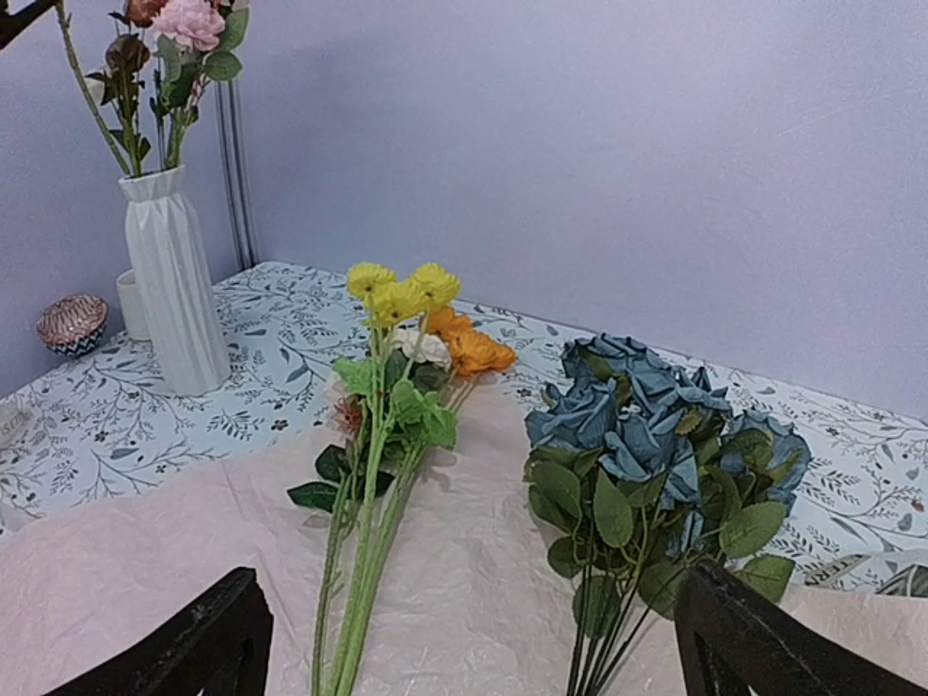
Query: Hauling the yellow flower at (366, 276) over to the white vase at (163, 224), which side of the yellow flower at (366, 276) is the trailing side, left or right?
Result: Right.
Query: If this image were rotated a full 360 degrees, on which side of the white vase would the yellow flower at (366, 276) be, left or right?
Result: Right.
